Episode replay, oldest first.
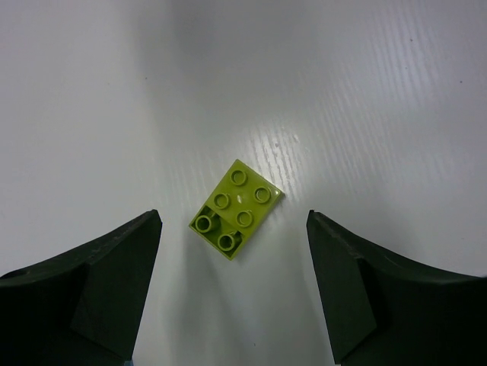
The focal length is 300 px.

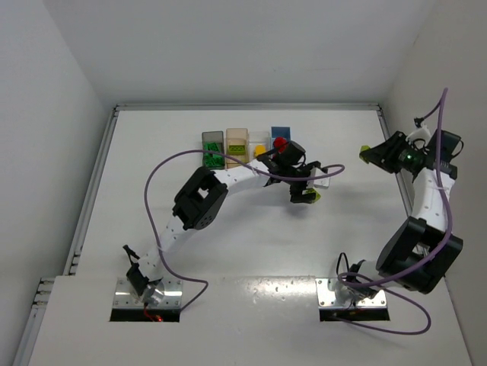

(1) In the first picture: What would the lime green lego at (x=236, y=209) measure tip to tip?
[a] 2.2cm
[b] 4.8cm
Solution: b
